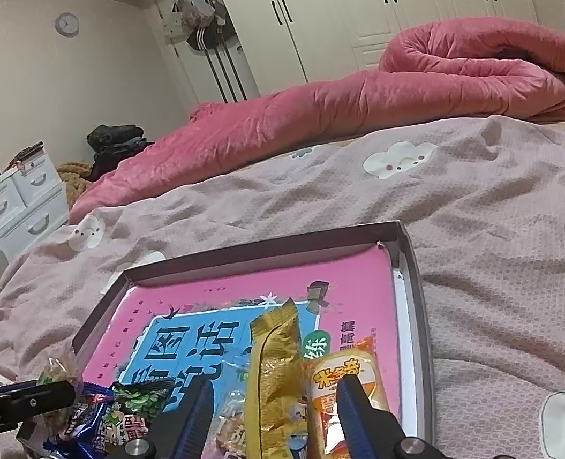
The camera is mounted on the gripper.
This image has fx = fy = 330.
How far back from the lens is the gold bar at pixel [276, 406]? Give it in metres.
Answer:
0.131
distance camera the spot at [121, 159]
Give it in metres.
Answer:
1.970
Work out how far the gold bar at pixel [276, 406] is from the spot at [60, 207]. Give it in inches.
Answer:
68.9
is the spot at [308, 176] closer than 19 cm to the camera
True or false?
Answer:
False
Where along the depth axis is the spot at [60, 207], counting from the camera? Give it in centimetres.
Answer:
143.5
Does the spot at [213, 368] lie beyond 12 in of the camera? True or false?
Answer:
False
